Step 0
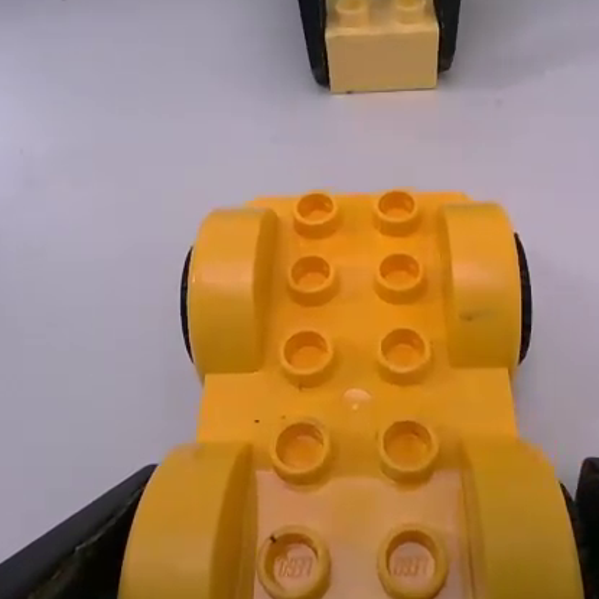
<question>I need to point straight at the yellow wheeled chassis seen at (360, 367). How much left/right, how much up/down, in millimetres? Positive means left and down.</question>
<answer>3, -20</answer>
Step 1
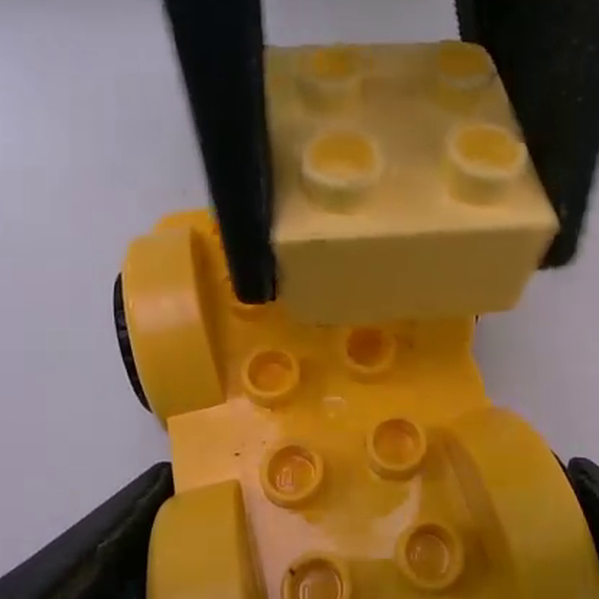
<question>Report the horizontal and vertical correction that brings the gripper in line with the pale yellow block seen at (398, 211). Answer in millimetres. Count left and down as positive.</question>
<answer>-2, -53</answer>
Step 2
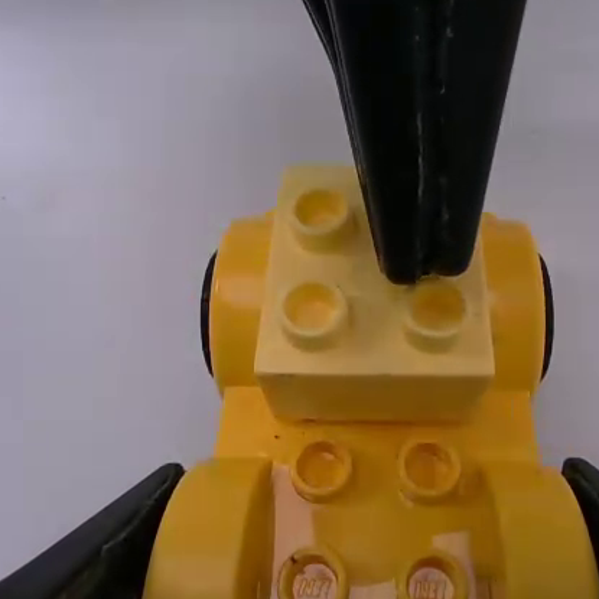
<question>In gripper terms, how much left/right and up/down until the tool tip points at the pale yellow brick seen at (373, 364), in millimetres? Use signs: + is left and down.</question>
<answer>0, -28</answer>
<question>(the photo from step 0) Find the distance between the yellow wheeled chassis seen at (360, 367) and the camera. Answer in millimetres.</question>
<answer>94</answer>
